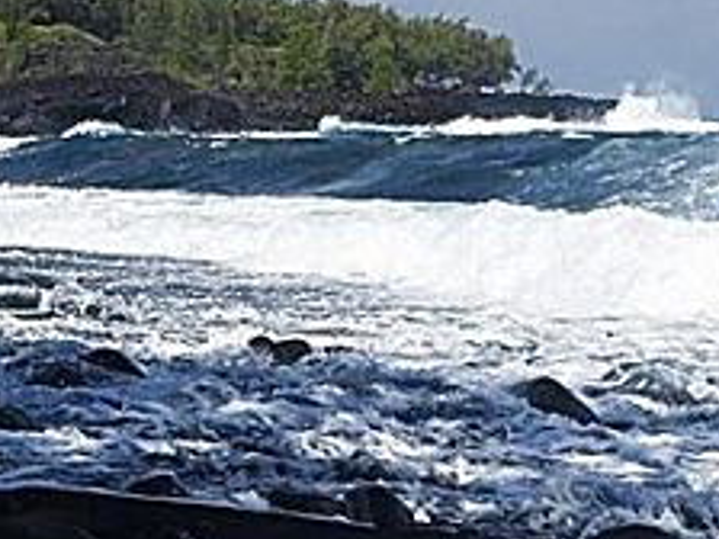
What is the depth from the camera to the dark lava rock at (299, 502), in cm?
794.9
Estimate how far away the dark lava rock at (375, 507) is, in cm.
776.0
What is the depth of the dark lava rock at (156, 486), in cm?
818.8
